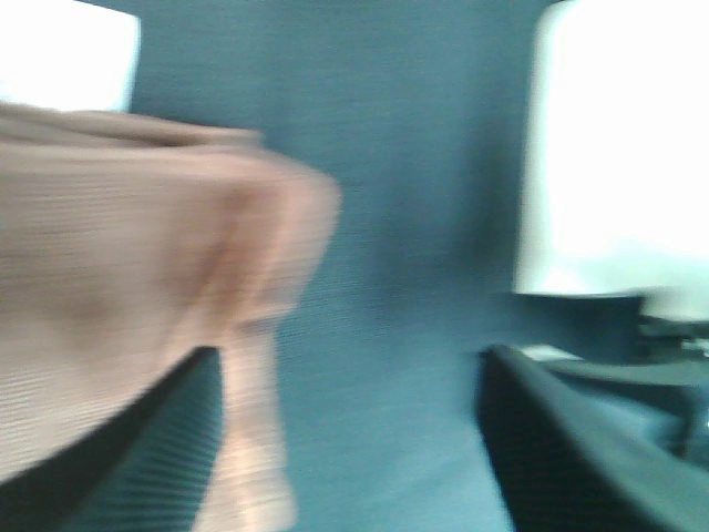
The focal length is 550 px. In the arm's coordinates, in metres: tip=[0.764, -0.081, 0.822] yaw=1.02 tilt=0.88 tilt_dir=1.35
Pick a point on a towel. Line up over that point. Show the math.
Towel: at (134, 278)
Going straight down, the gripper lands at: (144, 318)
Offset right in the picture: about -0.003 m
Offset up in the picture: about 0.014 m
Picture right, in the arm's axes = (cos(yaw), sin(yaw)) = (cos(1.02), sin(1.02)) = (0.523, 0.852)
Picture up, in the arm's axes = (-sin(yaw), cos(yaw)) = (-0.852, 0.523)
Move = offset right * picture right + offset up * picture up = -0.003 * (0.523, 0.852) + 0.014 * (-0.852, 0.523) = (-0.013, 0.005) m
New position = tip + move = (0.764, -0.081) + (-0.013, 0.005) = (0.751, -0.076) m
Distance to move = sqrt((-0.013)^2 + 0.005^2) = 0.014 m
Lined up before the move (within 0.02 m)? 0.014 < 0.02, so yes
